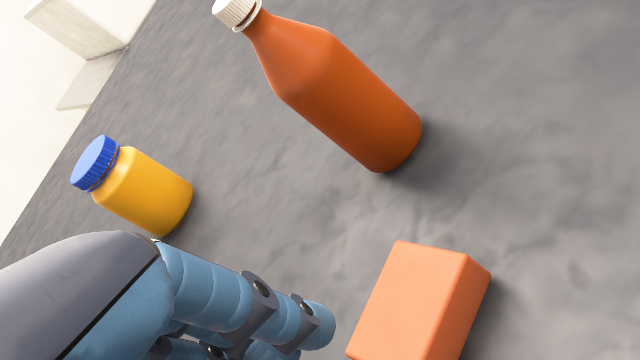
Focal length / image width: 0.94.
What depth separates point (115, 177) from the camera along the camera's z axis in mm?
658

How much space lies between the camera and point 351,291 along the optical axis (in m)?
0.44

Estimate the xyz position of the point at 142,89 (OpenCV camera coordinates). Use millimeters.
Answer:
(-334, -170, 1137)

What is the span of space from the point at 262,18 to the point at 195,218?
0.34 metres

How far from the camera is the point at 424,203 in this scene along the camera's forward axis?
1.419ft

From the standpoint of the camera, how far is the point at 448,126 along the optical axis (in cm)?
45.8

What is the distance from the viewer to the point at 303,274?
1.605 feet

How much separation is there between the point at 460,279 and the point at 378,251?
4.21 inches

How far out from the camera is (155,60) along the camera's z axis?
3.877ft

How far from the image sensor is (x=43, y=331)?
77mm

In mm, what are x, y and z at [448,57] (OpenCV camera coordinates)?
(107, -102, 504)

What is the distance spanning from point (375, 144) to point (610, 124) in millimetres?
163

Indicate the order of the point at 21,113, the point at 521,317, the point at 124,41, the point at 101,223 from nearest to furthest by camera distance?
the point at 521,317, the point at 101,223, the point at 124,41, the point at 21,113

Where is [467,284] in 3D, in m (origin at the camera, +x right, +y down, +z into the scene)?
(0.084, 0.059, 0.344)

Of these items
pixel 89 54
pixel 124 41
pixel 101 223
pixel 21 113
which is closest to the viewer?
pixel 101 223

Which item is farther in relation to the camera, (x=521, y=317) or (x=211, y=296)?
(x=521, y=317)

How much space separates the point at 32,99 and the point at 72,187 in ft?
8.59

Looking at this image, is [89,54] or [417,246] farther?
[89,54]

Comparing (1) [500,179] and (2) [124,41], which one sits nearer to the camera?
(1) [500,179]

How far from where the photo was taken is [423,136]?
0.47 metres

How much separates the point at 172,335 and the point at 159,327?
0.07 metres

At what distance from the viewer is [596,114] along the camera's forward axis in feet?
1.20

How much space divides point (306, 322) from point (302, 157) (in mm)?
431
